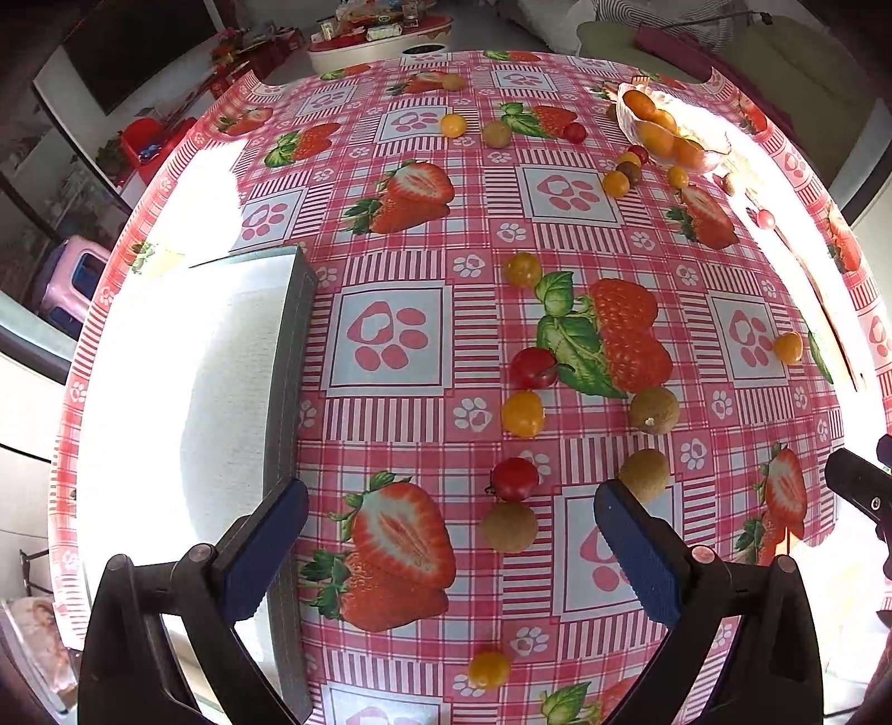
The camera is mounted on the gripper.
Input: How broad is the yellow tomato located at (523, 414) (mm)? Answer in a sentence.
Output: The width of the yellow tomato located at (523, 414) is 21 millimeters.
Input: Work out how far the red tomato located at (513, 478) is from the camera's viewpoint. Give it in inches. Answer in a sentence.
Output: The camera is separated from the red tomato located at (513, 478) by 5.8 inches.
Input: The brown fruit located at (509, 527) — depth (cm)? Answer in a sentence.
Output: Measured from the camera, the brown fruit located at (509, 527) is 14.3 centimeters away.
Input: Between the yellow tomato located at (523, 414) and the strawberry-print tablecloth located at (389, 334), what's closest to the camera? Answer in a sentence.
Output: Weighing the yellow tomato located at (523, 414) against the strawberry-print tablecloth located at (389, 334) for camera distance, the nearer is the yellow tomato.
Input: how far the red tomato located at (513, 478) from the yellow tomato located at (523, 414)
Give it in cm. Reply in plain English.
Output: Straight-line distance, the red tomato located at (513, 478) to the yellow tomato located at (523, 414): 3.0 centimeters.
